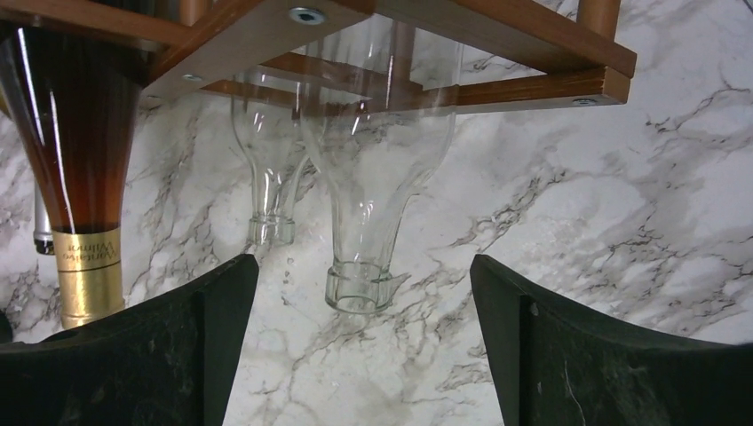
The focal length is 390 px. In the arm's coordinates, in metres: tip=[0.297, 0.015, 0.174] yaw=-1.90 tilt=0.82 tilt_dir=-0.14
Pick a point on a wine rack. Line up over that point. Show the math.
Wine rack: pixel (533, 35)
Going straight down, the gripper lands at: (375, 255)
Error right in the image ≈ 0.055 m
Error up in the image ≈ 0.069 m
Image right, in the arm's axes = (cos(yaw), sin(yaw)) = (cos(-1.90), sin(-1.90)) = (-0.323, -0.946)
Image up, in the arm's axes = (-sin(yaw), cos(yaw)) = (0.946, -0.323)
Move = error right × image right + error up × image up = 0.055 × (-0.323, -0.946) + 0.069 × (0.946, -0.323) = (0.048, -0.074) m
Target = tip + move = (0.297, 0.015) + (0.048, -0.074) = (0.345, -0.059) m
Length of the move = √(0.048² + (-0.074)²) = 0.088 m
Lined up before the move (within 0.02 m)? 0.088 ≥ 0.02, so no
